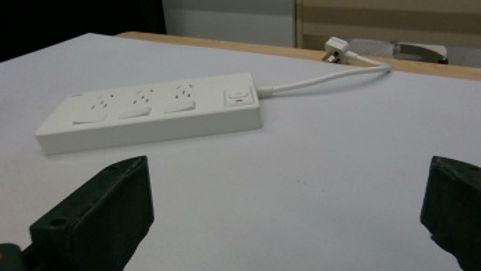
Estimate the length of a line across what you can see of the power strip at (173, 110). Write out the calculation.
True size ≈ 20.9 cm
Edges: (41, 126), (257, 100)
Size in the image = √((257 - 41)² + (126 - 100)²) = 218 px
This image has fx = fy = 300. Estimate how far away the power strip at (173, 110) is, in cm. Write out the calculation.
Distance = focal length · true size / size in the image = 300 · 20.9 / 218 = 28.8 cm
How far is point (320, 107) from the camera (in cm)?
31.7
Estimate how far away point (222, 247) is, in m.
0.19
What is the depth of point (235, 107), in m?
0.28
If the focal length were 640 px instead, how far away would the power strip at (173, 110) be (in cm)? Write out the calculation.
Distance = focal length · true size / size in the image = 640 · 20.9 / 218 = 61.4 cm
